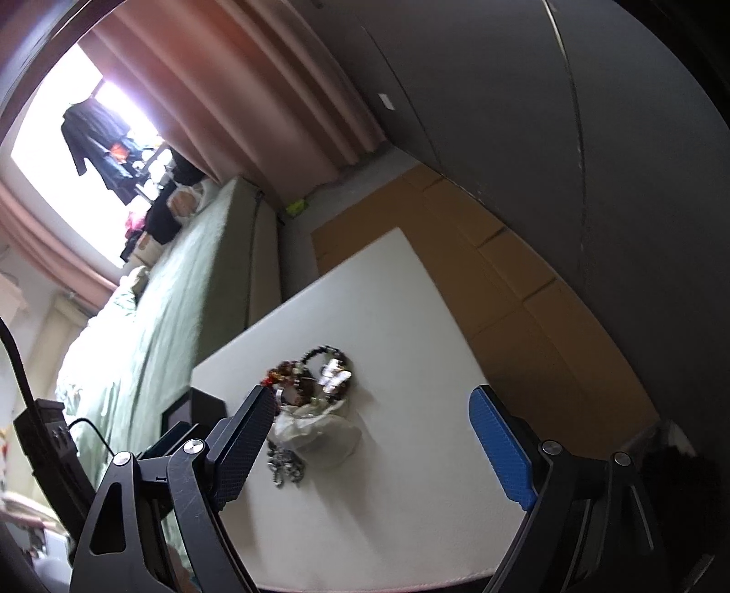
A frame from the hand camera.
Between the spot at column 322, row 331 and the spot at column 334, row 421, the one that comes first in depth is the spot at column 334, row 421.
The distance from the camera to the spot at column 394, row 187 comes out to 119.2 cm.
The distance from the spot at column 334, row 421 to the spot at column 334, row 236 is 109.0 cm.
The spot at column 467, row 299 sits 72.8 cm from the camera.
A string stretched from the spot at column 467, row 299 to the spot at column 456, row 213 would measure 36.5 cm.
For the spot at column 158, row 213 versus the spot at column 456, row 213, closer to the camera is the spot at column 456, row 213.
